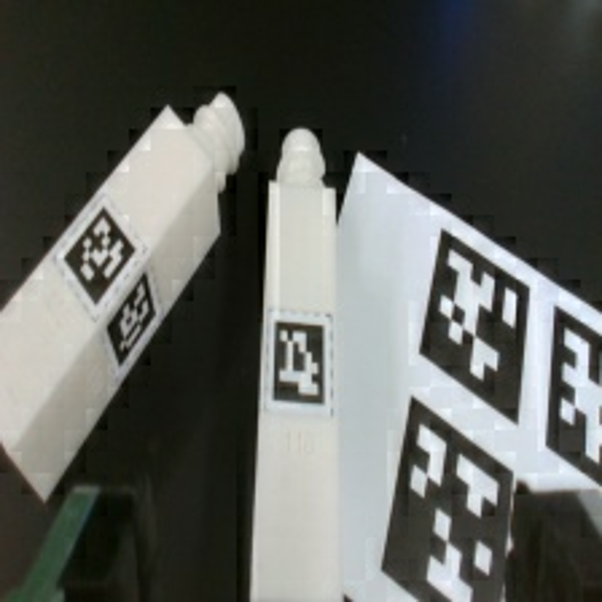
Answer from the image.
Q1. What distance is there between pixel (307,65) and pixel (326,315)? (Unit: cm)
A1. 12.2 cm

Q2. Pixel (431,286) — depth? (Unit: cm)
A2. 21.6 cm

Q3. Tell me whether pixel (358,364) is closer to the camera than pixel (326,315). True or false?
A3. false

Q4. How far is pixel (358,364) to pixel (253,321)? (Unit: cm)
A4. 5.1 cm

